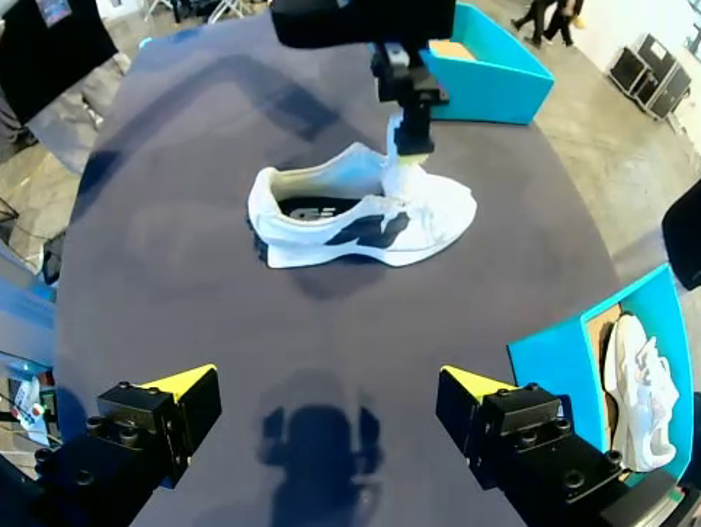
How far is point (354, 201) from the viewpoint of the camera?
14.74 inches

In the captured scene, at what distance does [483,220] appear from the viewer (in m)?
0.437

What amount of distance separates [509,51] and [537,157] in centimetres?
27.6

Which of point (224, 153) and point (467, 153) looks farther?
point (467, 153)

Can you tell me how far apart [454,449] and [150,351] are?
0.392 metres

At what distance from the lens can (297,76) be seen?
0.535 metres

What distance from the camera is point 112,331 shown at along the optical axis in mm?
310

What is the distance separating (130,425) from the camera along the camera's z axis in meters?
0.058

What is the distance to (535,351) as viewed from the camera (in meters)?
0.304

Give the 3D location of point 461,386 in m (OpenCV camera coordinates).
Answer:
(0.039, 0.043, 0.096)

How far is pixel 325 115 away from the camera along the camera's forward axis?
19.28 inches

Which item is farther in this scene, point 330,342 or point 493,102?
point 493,102

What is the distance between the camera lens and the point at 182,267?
35.8 cm

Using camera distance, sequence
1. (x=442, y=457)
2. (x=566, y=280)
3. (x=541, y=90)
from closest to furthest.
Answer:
(x=442, y=457) < (x=566, y=280) < (x=541, y=90)

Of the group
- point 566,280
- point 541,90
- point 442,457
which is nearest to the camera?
point 442,457

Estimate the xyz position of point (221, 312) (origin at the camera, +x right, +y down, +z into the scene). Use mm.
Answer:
(-154, 59, 343)

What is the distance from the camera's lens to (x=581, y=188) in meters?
1.654

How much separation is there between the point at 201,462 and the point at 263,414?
102 millimetres

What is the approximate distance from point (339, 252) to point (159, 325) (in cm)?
24.7

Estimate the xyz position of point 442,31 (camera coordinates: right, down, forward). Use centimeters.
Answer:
(6.0, -14.2, 14.3)

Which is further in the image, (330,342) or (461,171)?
(461,171)

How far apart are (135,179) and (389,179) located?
1.335 ft

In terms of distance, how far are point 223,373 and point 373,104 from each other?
19.89 inches
